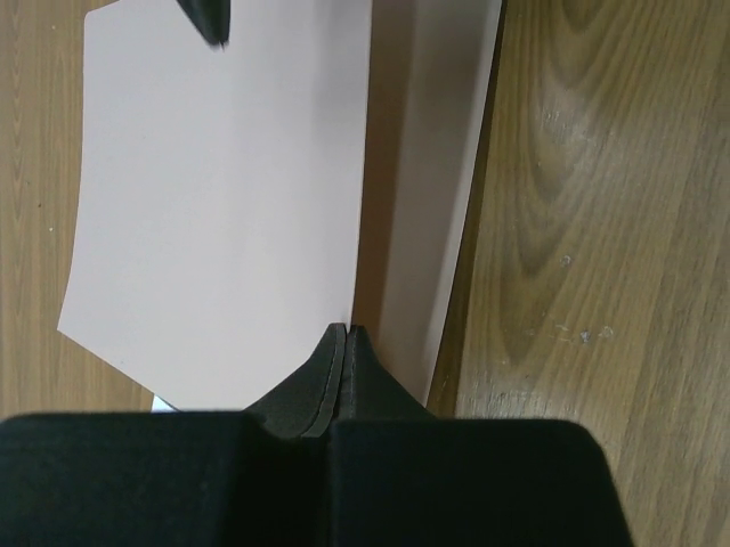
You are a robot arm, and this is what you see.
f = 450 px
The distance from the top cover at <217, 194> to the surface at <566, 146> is 0.18m.
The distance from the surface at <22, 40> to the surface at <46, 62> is 0.04m.
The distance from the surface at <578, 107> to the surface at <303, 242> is 0.13m.
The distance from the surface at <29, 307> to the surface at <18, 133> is 0.15m.
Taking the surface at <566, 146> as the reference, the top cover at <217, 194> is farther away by 0.09m.
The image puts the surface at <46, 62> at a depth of 0.35m.
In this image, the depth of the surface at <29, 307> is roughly 0.41m.
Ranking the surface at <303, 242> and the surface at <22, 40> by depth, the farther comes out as the surface at <22, 40>.
